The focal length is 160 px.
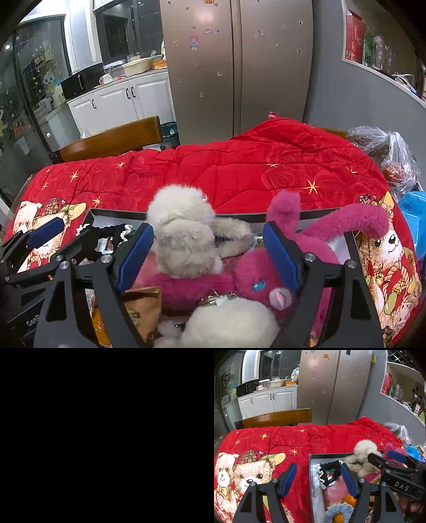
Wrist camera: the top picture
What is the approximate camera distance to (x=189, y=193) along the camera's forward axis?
0.426ft

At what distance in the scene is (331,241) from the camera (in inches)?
4.43

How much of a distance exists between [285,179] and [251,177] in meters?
0.052

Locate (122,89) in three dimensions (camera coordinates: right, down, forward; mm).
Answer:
(-798, -825, 1203)

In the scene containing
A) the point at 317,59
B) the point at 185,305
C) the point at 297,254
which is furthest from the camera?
the point at 317,59

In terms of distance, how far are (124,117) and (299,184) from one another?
1667mm

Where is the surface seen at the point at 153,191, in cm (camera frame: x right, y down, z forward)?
(-8.0, 1.9, 22.8)

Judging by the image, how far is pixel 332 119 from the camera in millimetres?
710

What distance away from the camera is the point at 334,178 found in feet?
0.692

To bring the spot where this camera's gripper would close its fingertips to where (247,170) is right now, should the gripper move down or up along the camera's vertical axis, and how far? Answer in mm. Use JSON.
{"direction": "up", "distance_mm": 49}

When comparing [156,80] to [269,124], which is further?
[156,80]

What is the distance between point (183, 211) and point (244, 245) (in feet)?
0.233

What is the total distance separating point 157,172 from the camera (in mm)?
254

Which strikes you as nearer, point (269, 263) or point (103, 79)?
point (269, 263)

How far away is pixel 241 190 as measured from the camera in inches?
8.77

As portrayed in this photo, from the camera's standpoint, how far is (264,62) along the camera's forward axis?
73.5 centimetres

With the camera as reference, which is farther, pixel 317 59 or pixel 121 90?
pixel 121 90

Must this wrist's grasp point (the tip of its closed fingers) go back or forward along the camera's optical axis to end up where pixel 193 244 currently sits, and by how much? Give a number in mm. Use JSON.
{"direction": "back", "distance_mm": 20}

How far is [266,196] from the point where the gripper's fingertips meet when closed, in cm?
11.3

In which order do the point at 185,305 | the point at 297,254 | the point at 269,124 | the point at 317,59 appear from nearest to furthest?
the point at 297,254
the point at 185,305
the point at 269,124
the point at 317,59

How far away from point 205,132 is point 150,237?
3.511ft

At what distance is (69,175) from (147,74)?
1.272m

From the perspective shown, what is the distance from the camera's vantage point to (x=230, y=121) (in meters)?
1.045

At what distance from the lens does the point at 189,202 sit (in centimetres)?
12.4

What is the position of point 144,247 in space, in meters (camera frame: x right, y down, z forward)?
(-0.041, 0.044, 0.095)

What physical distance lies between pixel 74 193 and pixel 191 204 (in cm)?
27.1

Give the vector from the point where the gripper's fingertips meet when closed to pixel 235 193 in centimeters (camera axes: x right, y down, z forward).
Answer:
(3.6, -1.7, 9.1)
